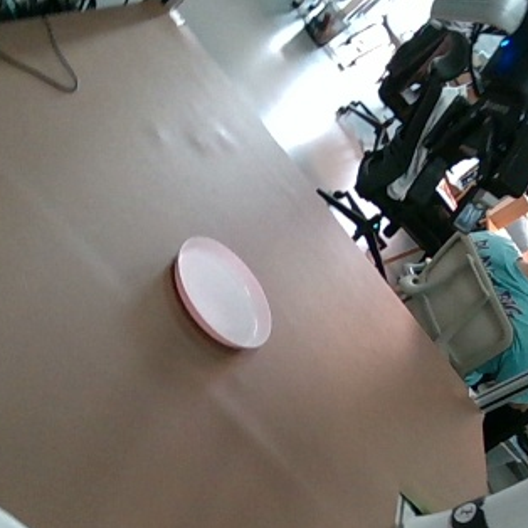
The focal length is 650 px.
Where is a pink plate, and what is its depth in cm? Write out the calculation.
Position in the image: (222, 291)
Endpoints: (179, 252), (267, 340)
Apparent size = sqrt((267 - 179)^2 + (340 - 252)^2) = 124 px
Actual size: about 19.3 cm
Distance = focal length * actual size / apparent size = 650 * 19.3 / 124 = 101.2 cm
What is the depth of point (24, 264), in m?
0.722
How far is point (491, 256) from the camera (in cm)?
216.2
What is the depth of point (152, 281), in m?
0.888
